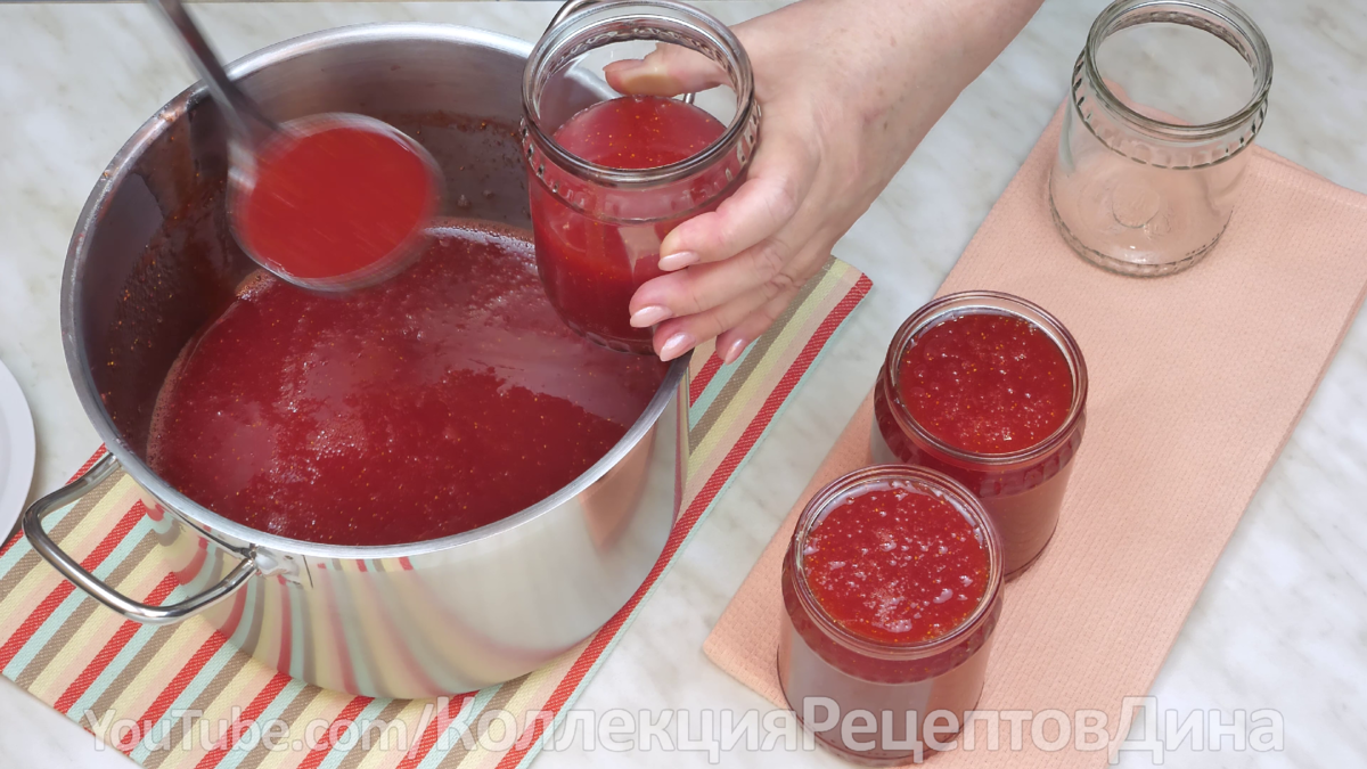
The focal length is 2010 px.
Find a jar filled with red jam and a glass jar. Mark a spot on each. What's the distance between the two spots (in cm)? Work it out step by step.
Jar filled with red jam: at (887, 611), depth ≈ 72.1 cm
Glass jar: at (882, 668), depth ≈ 72.9 cm
Gap in the image plane ≈ 2.2 cm
Depth gap = 72.9 − 72.1 = 0.8 cm
Total distance = √(gap in the image plane² + depth gap²) = √(2.2² + 0.8²) = 2.3 cm
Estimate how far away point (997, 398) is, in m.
0.76
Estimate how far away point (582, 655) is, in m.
0.82
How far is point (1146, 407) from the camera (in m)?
0.85
